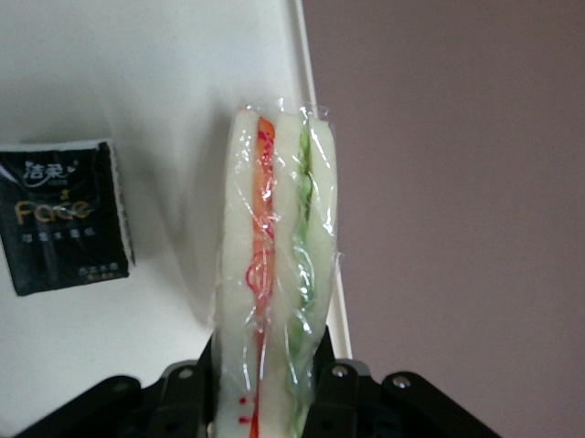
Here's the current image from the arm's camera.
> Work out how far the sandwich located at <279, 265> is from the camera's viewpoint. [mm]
~129mm
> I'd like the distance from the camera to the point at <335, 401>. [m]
~0.093m
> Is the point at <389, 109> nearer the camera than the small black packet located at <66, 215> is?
nope
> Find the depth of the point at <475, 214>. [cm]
~28.4cm
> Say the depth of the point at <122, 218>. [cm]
~18.7cm
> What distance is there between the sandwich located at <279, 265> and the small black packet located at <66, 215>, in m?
~0.116m
